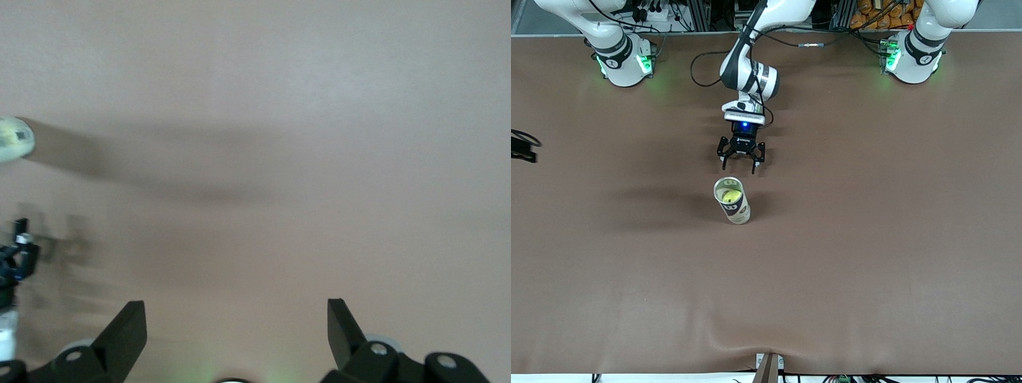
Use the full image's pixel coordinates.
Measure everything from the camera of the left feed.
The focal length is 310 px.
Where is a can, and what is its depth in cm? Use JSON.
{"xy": [12, 138], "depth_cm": 49.6}
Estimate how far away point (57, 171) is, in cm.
56.2
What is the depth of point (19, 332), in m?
0.67
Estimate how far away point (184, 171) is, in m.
0.55
